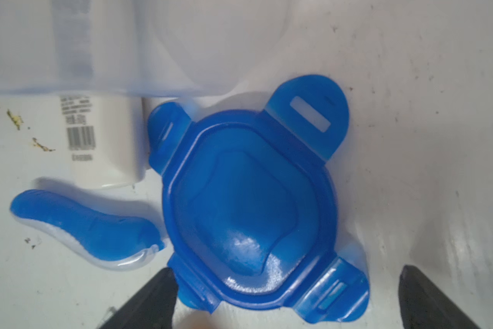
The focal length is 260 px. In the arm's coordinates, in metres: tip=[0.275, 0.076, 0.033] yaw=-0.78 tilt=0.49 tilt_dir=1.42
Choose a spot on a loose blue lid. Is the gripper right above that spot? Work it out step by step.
Loose blue lid: pixel (246, 205)
Going straight down, the gripper lands at: (287, 260)
Error right in the picture ≈ -0.019 m
Error up in the picture ≈ 0.021 m
Picture right, in the arm's axes = (cos(yaw), sin(yaw)) = (cos(-0.78), sin(-0.78)) = (0.711, -0.703)
Picture up, in the arm's axes = (-sin(yaw), cos(yaw)) = (0.703, 0.711)
Move = error right × picture right + error up × picture up = -0.019 × (0.711, -0.703) + 0.021 × (0.703, 0.711) = (0.001, 0.028) m
Target = tip + move = (0.275, 0.076) + (0.001, 0.028) = (0.276, 0.104) m
Length of the move = √(0.001² + 0.028²) = 0.028 m
Lined up (within 0.02 m)? 0.028 ≥ 0.02, so no
